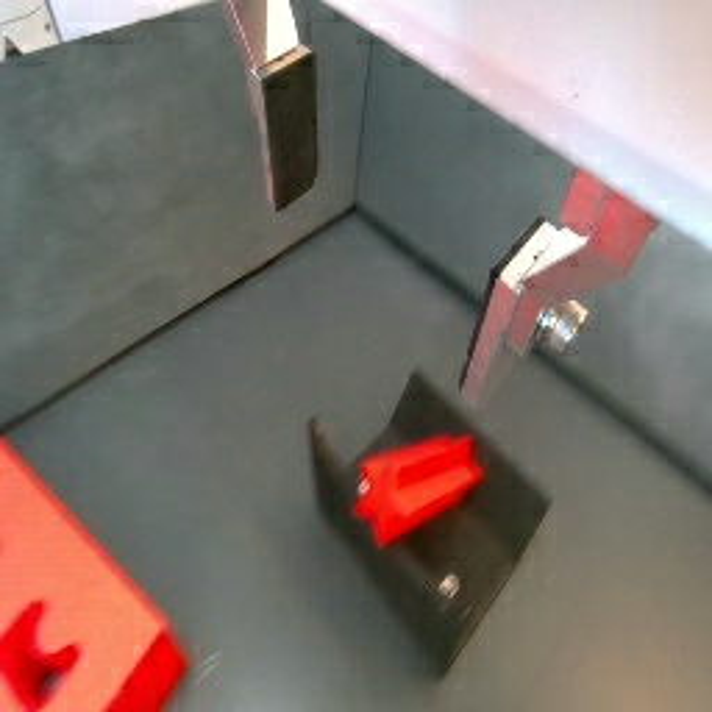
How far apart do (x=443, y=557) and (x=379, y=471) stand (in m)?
0.087

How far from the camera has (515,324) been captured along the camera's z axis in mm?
104

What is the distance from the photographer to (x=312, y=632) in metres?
0.273

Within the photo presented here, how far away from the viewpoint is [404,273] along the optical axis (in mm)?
465

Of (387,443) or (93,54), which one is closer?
(387,443)

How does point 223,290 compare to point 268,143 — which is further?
point 223,290

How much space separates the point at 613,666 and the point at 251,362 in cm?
31.5

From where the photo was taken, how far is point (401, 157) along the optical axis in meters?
0.494

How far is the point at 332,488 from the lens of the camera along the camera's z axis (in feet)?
0.909

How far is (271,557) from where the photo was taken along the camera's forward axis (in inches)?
11.79

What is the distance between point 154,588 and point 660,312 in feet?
1.348

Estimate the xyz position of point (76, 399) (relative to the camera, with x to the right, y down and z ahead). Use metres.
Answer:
(-0.236, 0.026, 0.377)

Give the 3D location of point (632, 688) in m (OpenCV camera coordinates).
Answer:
(0.168, 0.145, 0.254)

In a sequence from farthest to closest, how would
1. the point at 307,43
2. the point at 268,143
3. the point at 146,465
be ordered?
1. the point at 307,43
2. the point at 146,465
3. the point at 268,143

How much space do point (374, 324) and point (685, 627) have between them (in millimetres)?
285

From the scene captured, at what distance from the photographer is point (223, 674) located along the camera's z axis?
0.261 metres

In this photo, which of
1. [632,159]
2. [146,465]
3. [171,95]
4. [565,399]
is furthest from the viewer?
[171,95]

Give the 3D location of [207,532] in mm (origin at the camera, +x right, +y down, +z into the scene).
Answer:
(-100, 93, 310)

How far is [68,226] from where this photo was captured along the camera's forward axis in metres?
0.379

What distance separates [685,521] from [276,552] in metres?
0.293

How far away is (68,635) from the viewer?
0.740 feet

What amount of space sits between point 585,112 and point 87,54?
460mm

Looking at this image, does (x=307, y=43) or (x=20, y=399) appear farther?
(x=307, y=43)
